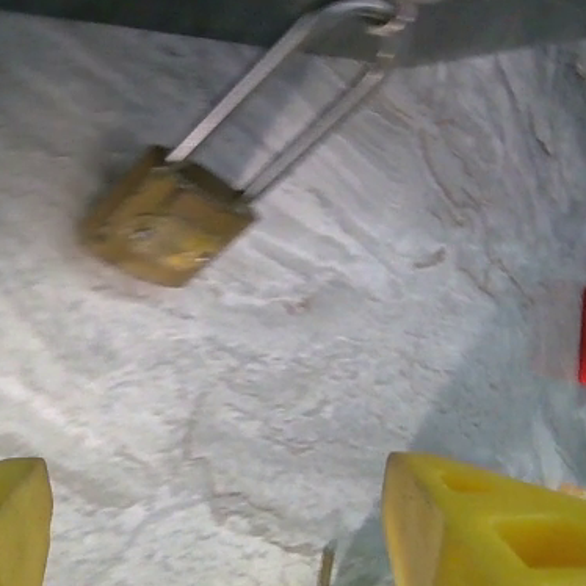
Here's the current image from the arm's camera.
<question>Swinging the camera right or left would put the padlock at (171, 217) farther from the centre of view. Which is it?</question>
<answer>Right.</answer>
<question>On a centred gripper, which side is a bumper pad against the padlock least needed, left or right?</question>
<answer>Right.</answer>
